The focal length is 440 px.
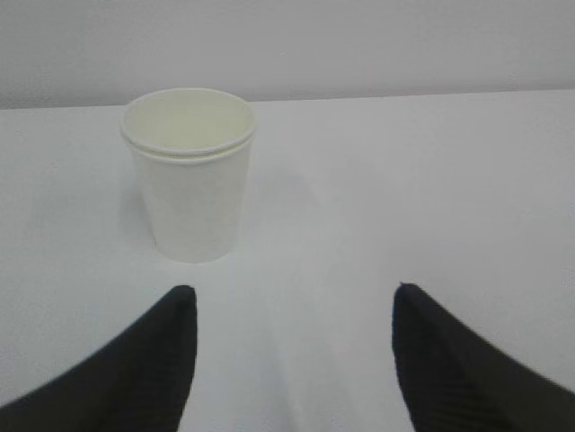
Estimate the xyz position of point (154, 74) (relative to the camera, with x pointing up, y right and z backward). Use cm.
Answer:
(12.7, -13.4, -44.4)

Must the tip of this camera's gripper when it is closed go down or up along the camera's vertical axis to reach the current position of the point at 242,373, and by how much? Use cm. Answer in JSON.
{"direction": "down", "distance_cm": 5.4}

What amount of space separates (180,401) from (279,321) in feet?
0.479

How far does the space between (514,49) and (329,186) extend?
0.331 m

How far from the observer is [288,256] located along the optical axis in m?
0.291

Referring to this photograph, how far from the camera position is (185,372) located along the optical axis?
0.357ft

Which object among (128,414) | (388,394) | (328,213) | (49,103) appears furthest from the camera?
(49,103)

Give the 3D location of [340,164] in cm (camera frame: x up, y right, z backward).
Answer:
(3.2, 4.5, -38.3)

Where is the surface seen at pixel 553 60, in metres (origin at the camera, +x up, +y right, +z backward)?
(0.172, 0.326, -0.546)

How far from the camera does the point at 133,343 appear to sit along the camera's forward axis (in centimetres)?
8.8

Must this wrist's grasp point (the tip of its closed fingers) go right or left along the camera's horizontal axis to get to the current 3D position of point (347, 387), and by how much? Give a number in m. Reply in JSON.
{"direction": "right", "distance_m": 0.027}

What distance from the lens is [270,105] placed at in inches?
18.13

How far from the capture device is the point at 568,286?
0.288 metres

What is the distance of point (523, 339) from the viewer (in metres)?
0.253

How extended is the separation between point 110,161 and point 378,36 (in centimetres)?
30.0

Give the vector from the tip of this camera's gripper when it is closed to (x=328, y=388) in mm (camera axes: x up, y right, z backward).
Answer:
(-61, 18, -100)

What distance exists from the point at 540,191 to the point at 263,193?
0.232 metres

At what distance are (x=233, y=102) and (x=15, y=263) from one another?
161mm

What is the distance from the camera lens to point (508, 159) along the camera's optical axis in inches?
16.15

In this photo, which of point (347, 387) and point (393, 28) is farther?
point (393, 28)

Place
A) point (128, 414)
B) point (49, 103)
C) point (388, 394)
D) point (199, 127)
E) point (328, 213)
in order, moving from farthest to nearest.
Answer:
point (49, 103) → point (328, 213) → point (199, 127) → point (388, 394) → point (128, 414)

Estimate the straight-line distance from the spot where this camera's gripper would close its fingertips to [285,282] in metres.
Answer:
0.153

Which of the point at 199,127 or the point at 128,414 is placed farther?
the point at 199,127

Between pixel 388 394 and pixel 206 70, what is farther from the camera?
pixel 206 70

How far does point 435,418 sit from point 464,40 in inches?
19.47

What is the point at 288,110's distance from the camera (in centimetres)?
45.5

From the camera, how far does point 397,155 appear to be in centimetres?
40.2
